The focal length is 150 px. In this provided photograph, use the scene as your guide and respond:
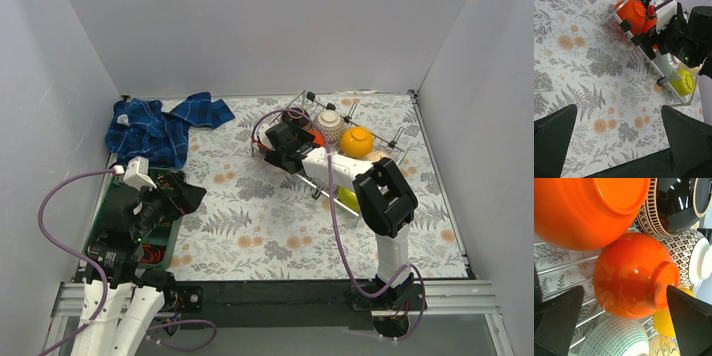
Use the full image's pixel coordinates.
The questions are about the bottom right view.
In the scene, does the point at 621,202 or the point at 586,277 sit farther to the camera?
the point at 586,277

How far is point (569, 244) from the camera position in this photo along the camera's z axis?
0.111m

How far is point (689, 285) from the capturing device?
9.41 inches

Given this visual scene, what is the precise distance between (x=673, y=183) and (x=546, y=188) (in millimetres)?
115

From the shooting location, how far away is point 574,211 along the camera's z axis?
0.086 m

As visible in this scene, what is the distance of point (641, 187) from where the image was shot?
0.100 m

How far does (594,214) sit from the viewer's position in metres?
0.091

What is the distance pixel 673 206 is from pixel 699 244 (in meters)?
0.091

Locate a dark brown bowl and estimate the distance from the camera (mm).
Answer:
(678, 203), 148 mm

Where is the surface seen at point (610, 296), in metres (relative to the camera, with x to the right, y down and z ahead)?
(-0.013, 0.030, 0.151)

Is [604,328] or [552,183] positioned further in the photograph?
[604,328]

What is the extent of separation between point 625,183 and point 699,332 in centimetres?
9.7

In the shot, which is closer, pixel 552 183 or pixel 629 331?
pixel 552 183

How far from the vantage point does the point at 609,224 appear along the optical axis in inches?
4.02

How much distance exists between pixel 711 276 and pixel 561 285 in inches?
23.82

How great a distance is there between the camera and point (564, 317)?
104 mm

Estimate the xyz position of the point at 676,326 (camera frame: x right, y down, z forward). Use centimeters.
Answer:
(4.3, 4.8, 11.7)

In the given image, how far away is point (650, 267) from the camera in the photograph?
5.64 inches

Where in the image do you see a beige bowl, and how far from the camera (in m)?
(665, 347), 0.278 m
